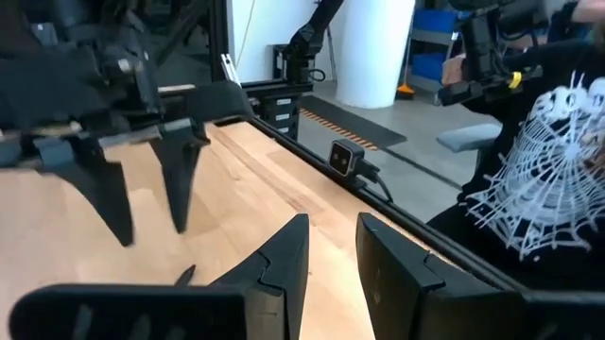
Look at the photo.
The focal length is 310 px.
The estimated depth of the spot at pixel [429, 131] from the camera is 301.6 centimetres.
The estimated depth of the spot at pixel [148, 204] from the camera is 39.0 centimetres.
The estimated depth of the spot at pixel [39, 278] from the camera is 28.3 centimetres.
